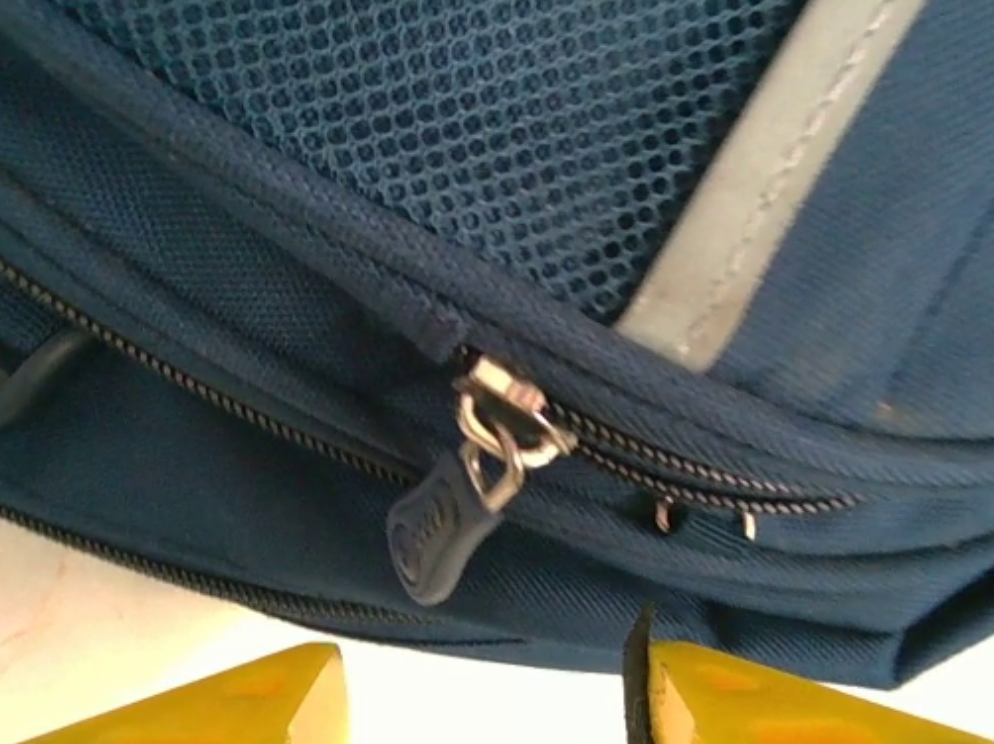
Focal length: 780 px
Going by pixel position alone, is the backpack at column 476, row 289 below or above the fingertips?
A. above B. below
A
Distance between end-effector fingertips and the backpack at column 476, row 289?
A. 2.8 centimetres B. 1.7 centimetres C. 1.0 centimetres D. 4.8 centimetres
D
